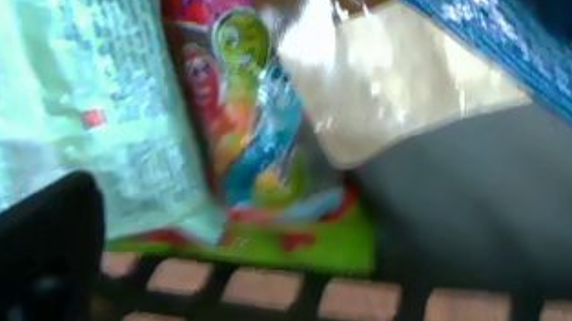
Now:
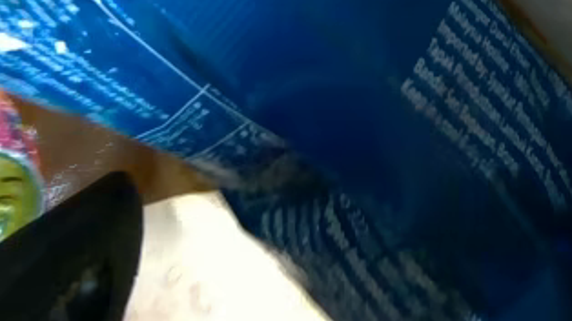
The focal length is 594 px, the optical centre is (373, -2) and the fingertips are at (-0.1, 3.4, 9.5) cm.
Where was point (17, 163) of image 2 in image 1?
[252, 17]
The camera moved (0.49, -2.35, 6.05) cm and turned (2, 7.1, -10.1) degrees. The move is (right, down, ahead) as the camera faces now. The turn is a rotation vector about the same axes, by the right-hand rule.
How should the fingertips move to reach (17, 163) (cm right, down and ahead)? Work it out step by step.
Match in image 1: (252, 17)
Lens distortion: small
With the camera's turn undone = (252, 17) rotated by (-2, -7.1, 10.1) degrees = (170, 10)
Shift in x = 170 - 17 = 153 px
Pixels from centre = 170 - 373 = -203 px
Depth = (focal length × move right - pixels from centre × move ahead) / shift = (594 × 0.49 - (-203) × 6.05) / 153 = (291.06 - (-1228.15)) / 153 = 1519.21 / 153 = 9.9 cm
Right of the camera = (x - centre x) × depth / focal length = (17 - 373) × 9.9 / 594 = -5.9 cm
Down from the camera = (y - centre y) × depth / focal length = (163 - (-2)) × 9.9 / 594 = 2.8 cm
From the fingertips = (right, down, depth) - fingertips = (-5.9, 2.8, 9.9) - (-0.1, 3.4, 9.5) = (-5.8, -0.6, 0.4) cm
Between the fingers? no
